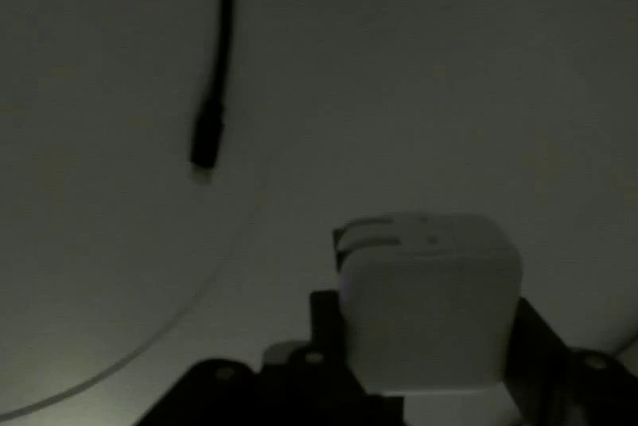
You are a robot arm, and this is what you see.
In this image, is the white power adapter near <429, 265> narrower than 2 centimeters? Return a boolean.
false

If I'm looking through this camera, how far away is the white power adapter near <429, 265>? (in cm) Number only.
13

